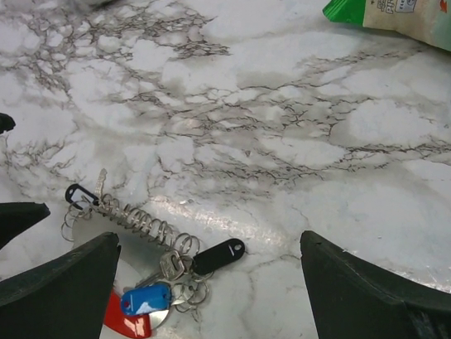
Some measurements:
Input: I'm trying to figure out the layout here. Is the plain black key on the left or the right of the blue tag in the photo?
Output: Right.
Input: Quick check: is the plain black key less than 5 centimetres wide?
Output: Yes.
